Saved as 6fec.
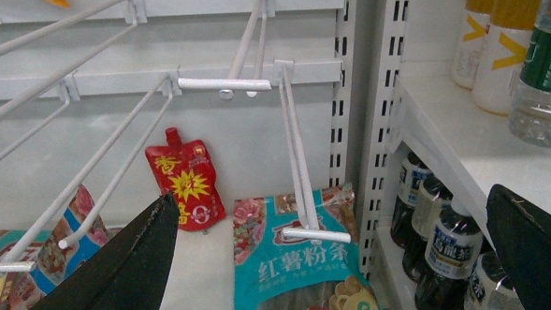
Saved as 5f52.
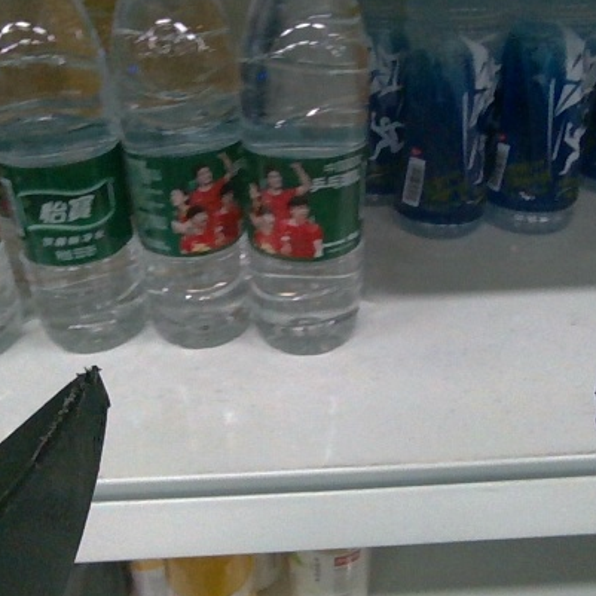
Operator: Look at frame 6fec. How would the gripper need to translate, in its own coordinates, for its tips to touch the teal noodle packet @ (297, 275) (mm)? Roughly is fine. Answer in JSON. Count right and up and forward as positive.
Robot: {"right_mm": -6, "up_mm": -345, "forward_mm": 247}
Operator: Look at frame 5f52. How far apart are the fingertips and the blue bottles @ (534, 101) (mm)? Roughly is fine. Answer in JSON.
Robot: {"value_mm": 375}
